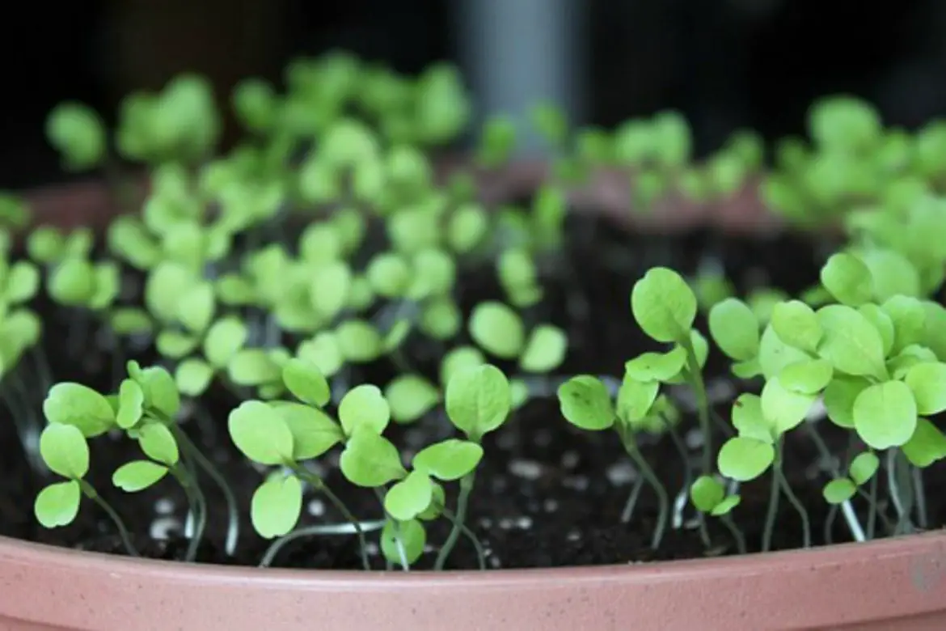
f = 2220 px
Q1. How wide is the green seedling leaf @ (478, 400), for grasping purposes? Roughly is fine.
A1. 1 cm

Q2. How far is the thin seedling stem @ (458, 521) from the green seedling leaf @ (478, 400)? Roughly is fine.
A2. 2 cm

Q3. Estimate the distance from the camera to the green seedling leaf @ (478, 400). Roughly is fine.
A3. 33 cm

